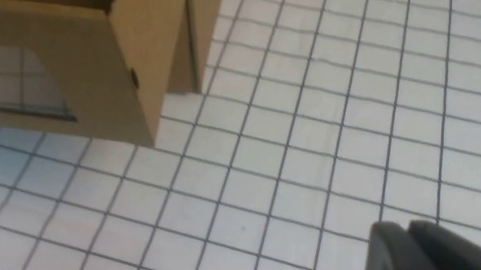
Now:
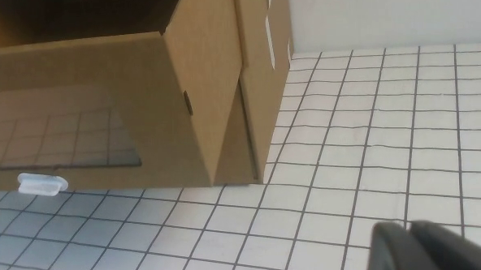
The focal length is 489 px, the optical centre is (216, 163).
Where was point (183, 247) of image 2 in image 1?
[116, 163]
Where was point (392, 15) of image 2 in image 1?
out of view
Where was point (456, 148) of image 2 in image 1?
[396, 75]
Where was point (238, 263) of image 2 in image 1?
[172, 188]
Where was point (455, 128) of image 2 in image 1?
[399, 48]
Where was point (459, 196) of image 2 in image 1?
[389, 135]
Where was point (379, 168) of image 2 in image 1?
[319, 90]
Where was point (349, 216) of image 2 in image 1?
[284, 146]
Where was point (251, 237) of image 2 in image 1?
[186, 159]
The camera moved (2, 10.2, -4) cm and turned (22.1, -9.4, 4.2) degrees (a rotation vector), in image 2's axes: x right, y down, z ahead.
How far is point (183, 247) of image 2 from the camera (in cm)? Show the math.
Match in image 1: (116, 163)
Lens distortion: small
With the camera's turn undone = (116, 163) rotated by (-22.1, 9.4, -4.2) degrees = (201, 365)
Shift in y = 365 - 247 = 118 px
Pixels from centre = 365 - 163 = 202 px
Depth = (focal length × move down - pixels from centre × move ahead) / shift = (489 × 10.2 - 202 × (-4)) / 118 = (4987.8 - (-808)) / 118 = 5795.8 / 118 = 49.1 cm
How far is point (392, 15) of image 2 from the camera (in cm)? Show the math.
Match in image 1: out of view, so can't triangulate
Depth by eye ≈ 71.1 cm
